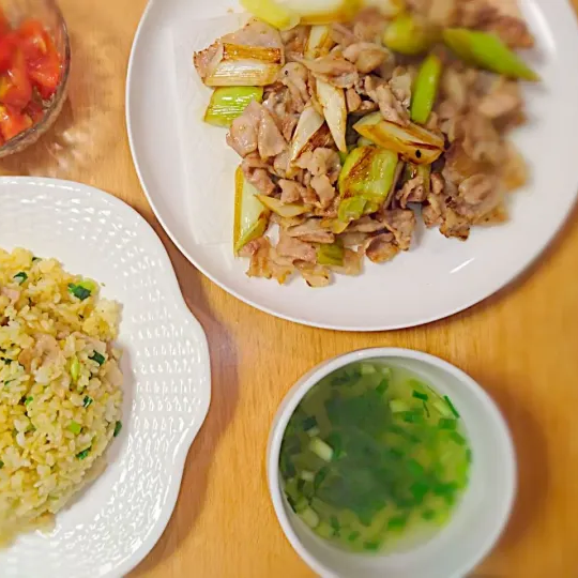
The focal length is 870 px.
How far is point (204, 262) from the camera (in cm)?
45.4
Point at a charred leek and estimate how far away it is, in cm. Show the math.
Pixel: (401, 138)
Opposite edges: (355, 122), (442, 152)
Size in the image = √((442 - 355)² + (152 - 122)²) = 92 px
Real size ≈ 4.6 cm
Distance from the camera = focal length · real size / size in the image = 870 · 4.6 / 92 = 43.5 cm
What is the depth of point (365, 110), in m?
0.443
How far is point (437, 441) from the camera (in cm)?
45.0
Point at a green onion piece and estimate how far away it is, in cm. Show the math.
Pixel: (487, 52)
Opposite edges: (443, 31), (538, 77)
Size in the image = √((538 - 443)² + (77 - 31)²) = 106 px
Real size ≈ 5.5 cm
Distance from the camera = focal length · real size / size in the image = 870 · 5.5 / 106 = 45.1 cm
